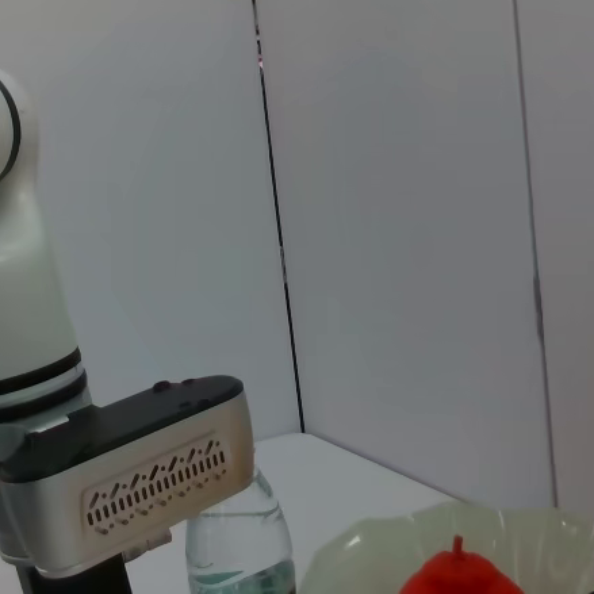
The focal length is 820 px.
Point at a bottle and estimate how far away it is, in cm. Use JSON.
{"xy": [238, 555], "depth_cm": 44.4}
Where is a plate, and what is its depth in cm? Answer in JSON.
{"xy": [380, 547], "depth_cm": 57.3}
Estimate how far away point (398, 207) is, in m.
0.769
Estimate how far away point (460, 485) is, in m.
0.748
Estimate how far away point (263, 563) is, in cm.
44.7
